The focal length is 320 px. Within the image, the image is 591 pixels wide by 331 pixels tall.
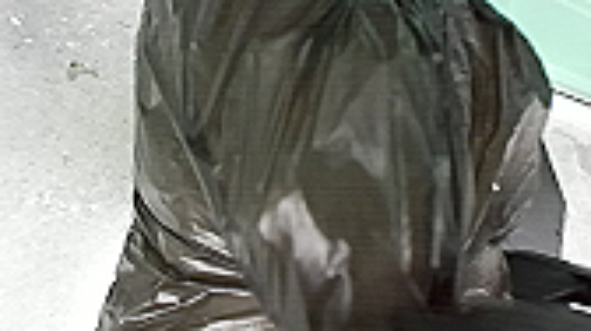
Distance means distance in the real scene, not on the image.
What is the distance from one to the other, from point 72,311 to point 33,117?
0.37 m

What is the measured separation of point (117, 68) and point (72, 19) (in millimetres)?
134

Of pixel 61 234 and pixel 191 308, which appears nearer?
pixel 191 308

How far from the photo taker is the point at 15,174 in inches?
23.06

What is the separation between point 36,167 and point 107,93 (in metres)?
0.19

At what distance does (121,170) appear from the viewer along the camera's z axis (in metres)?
0.64

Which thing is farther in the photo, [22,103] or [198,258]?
[22,103]

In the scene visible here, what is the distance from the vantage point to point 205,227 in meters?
0.14

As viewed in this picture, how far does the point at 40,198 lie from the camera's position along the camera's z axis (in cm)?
59.6

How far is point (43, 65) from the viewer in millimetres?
620

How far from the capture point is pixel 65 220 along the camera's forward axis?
0.60 m

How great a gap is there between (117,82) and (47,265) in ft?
1.23

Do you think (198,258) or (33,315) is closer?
(198,258)

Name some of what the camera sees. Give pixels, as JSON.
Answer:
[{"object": "dark trash bag", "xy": [307, 149]}]

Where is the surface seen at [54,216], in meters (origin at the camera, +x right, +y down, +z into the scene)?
(-0.454, 0.096, 0.601)

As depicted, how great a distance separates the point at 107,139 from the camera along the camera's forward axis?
2.085 ft

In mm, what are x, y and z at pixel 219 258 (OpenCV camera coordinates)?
(-33, 40, 138)

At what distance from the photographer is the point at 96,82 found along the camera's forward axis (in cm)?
64.4
